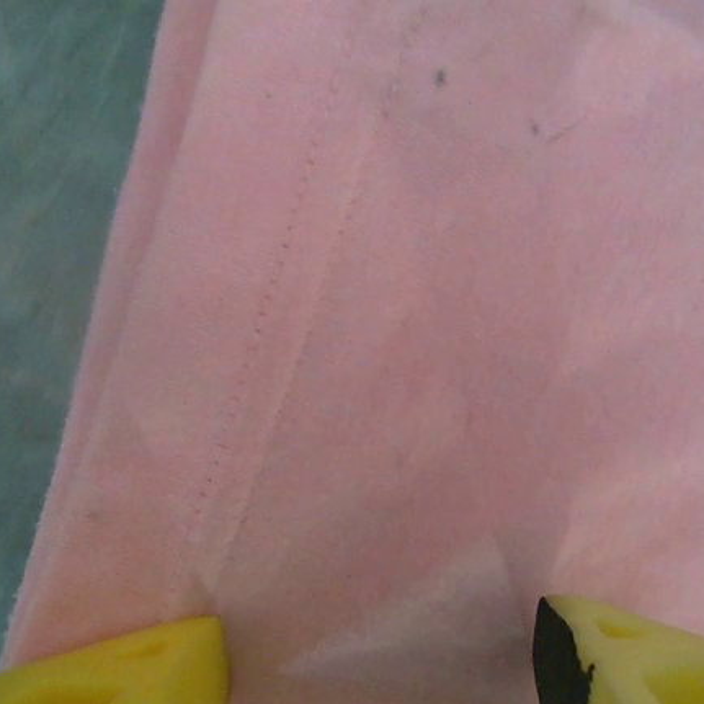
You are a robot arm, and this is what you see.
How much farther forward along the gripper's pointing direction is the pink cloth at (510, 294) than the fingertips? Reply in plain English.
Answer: Depth-wise, along the approach, the pink cloth at (510, 294) lies in front of the fingers by 0.8 in.
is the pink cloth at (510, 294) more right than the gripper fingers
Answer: yes
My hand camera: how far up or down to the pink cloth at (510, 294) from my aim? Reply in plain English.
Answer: Measured in the wrist cam image, the pink cloth at (510, 294)'s vertical distance from the end effector's aim line is 1.7 in up.
